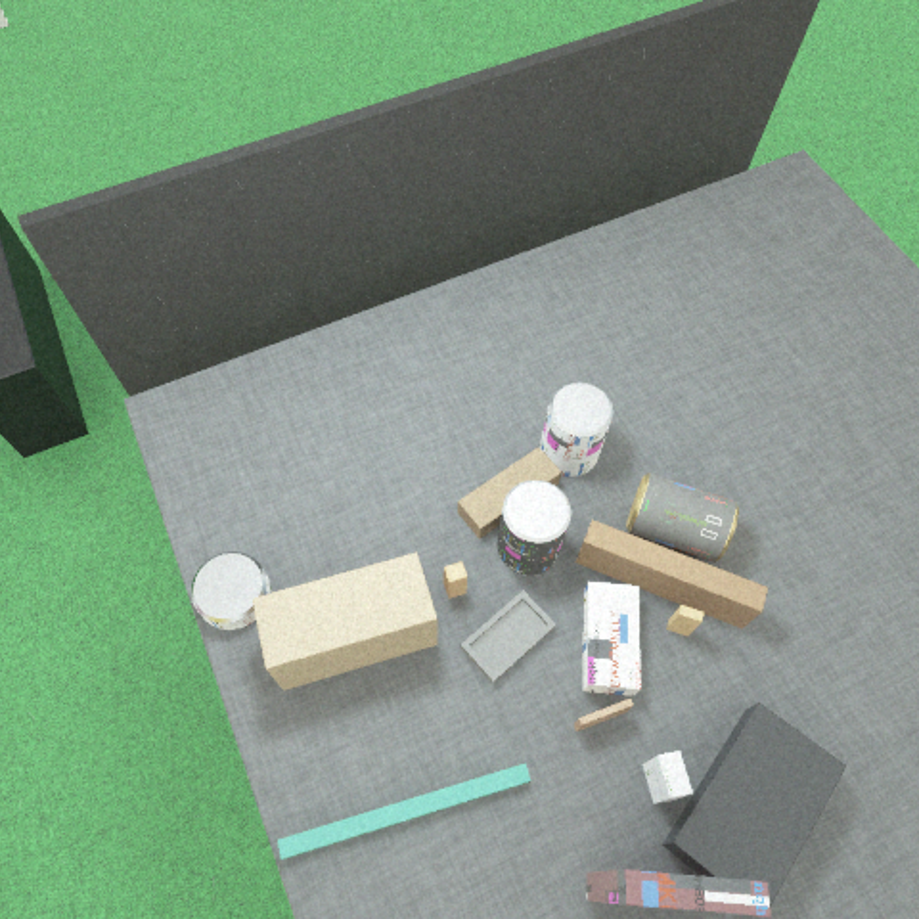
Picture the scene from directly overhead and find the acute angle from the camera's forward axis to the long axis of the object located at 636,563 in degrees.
69°
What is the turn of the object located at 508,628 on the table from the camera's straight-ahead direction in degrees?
46°
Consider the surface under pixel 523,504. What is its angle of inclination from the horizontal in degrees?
0°
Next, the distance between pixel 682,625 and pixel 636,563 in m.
0.085 m
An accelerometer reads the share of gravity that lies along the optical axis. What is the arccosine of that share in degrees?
28°
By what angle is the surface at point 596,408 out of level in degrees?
0°
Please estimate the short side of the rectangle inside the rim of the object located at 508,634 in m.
0.041 m
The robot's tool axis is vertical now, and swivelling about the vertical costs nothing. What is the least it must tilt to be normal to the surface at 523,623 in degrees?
0°
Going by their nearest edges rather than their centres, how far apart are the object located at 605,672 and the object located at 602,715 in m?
0.011 m
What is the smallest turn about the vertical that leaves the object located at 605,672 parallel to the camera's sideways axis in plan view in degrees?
85°
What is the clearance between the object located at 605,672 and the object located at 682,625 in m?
0.038 m
